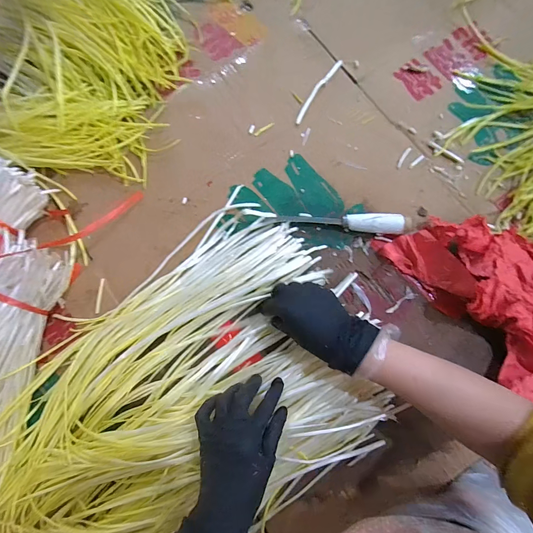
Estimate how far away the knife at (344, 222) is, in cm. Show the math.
Edge pixels: (265, 221), (409, 222)
Physical size parallel to the image plane ~ 20.2 cm
Size in the image = sqrt((409 - 265)**2 + (222 - 221)**2) = 144 px
Focal length ~ 300 px
Distance = focal length * physical size / size in the image = 300 * 20.2 / 144 = 42.1 cm
